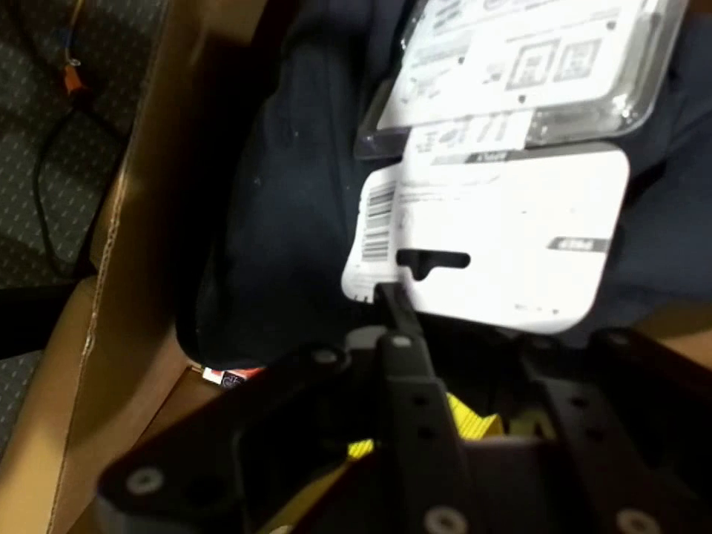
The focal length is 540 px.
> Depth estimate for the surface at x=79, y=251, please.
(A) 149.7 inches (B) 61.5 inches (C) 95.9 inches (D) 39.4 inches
(D) 39.4 inches
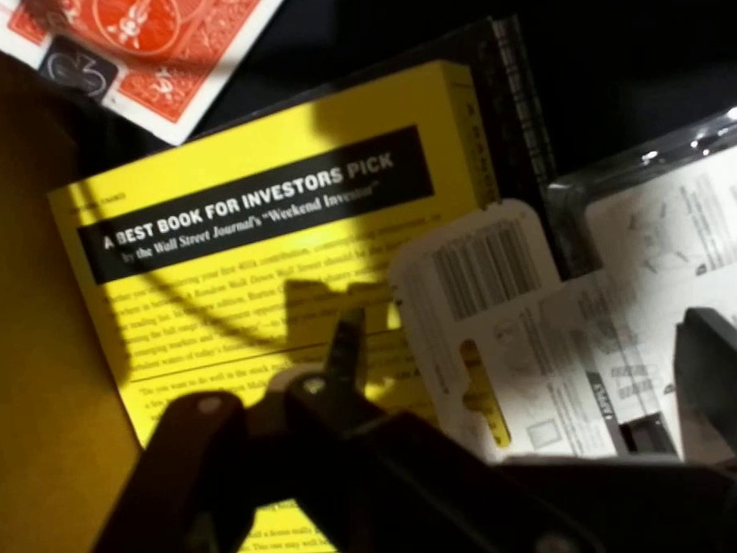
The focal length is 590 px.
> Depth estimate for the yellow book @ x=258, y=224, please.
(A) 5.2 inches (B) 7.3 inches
(B) 7.3 inches
